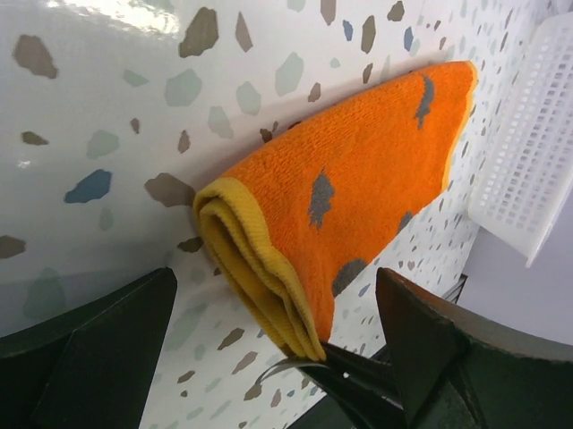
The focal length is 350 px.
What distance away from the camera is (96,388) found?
8.8cm

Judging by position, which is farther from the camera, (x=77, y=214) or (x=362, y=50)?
(x=362, y=50)

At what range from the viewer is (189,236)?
153 millimetres

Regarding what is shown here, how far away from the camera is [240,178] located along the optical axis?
0.14m

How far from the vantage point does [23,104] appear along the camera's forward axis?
0.09 meters

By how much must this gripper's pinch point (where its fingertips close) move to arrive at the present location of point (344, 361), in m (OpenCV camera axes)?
(0.032, 0.042, 0.011)

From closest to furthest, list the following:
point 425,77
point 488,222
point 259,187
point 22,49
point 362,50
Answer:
point 22,49 < point 259,187 < point 362,50 < point 425,77 < point 488,222

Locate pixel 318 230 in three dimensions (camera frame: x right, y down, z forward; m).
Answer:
(0.015, 0.007, 0.198)

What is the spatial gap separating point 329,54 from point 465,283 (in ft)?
2.33

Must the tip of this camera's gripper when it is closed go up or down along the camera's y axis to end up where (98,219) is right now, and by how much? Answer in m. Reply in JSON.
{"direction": "up", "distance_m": 0.024}

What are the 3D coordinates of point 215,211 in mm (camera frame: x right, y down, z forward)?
(-29, -2, 132)

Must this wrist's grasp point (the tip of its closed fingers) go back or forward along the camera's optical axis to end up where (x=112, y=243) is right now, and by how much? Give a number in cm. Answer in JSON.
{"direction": "back", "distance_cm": 2.1}

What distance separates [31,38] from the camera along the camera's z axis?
0.295 feet

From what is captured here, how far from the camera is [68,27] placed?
9.5cm

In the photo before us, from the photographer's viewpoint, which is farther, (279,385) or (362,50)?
(279,385)

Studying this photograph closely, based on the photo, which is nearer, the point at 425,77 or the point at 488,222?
the point at 425,77

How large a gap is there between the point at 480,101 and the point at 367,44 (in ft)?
0.85

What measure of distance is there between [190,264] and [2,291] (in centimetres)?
6.8

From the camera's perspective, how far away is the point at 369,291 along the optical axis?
1.140 ft

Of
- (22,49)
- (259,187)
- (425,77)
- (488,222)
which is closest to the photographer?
(22,49)

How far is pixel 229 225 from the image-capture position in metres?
0.13

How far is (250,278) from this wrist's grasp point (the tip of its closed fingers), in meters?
0.01

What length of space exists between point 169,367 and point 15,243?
99mm

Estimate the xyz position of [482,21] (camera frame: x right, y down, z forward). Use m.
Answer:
(0.171, -0.177, 0.311)

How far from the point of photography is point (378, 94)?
0.20m

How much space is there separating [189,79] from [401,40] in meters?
0.16

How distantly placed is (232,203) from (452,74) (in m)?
0.21
